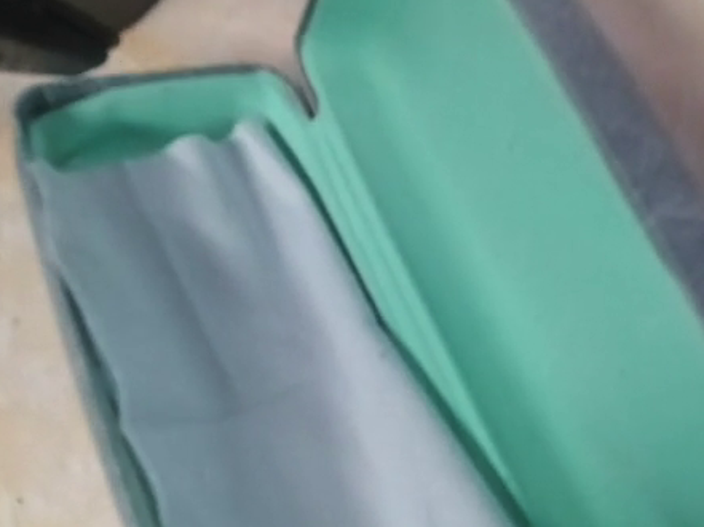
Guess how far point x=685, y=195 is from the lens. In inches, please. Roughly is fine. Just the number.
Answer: 4
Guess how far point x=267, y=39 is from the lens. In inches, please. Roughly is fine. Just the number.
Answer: 8
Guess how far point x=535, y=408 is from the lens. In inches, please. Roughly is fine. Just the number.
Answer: 6
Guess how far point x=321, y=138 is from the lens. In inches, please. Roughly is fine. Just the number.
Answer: 7
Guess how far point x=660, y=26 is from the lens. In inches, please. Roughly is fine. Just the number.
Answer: 7
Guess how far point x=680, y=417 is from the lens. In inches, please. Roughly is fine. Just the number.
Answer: 5
